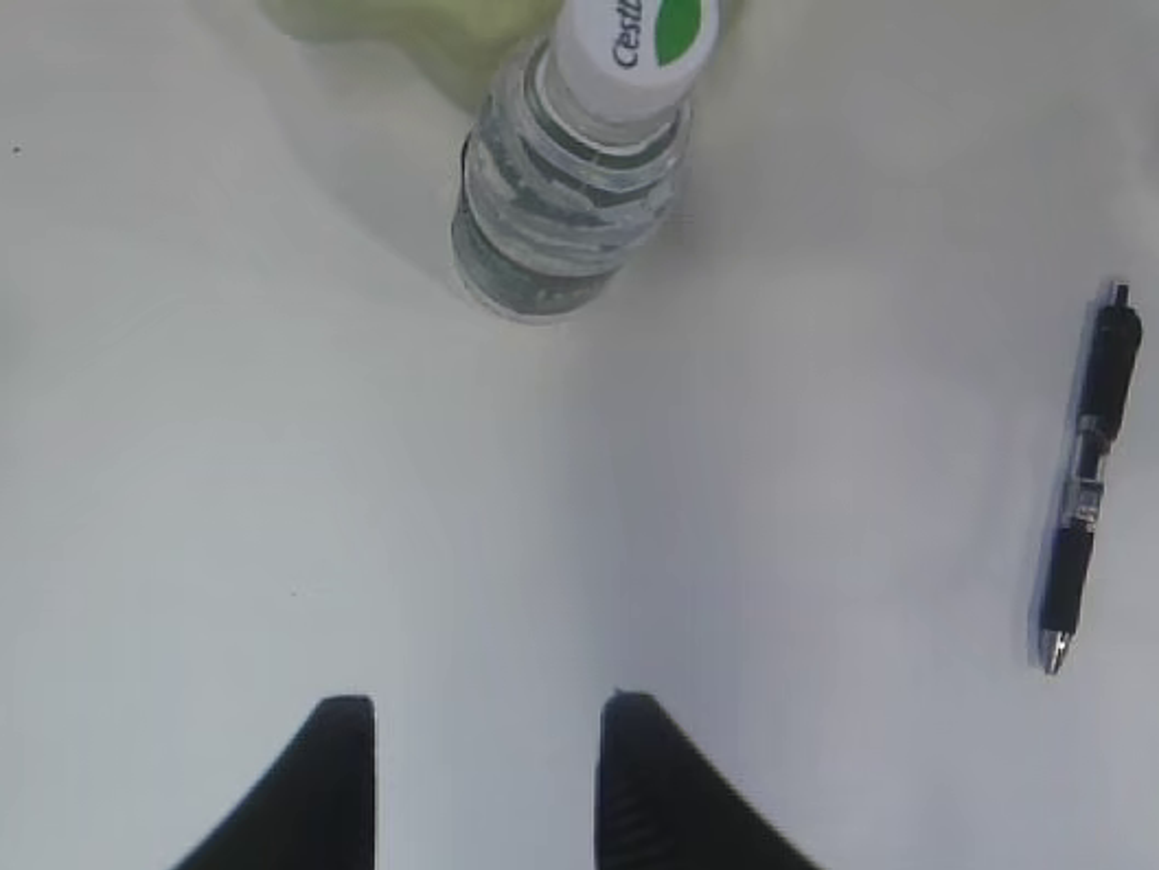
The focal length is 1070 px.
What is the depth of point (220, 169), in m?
0.393
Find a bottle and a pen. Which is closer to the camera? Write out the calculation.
Bottle: at (579, 141), depth ≈ 25.3 cm
Pen: at (1118, 323), depth ≈ 40.5 cm
Compare the depths: 25.3 < 40.5
Closer: bottle
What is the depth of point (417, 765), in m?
0.387
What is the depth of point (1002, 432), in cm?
40.7
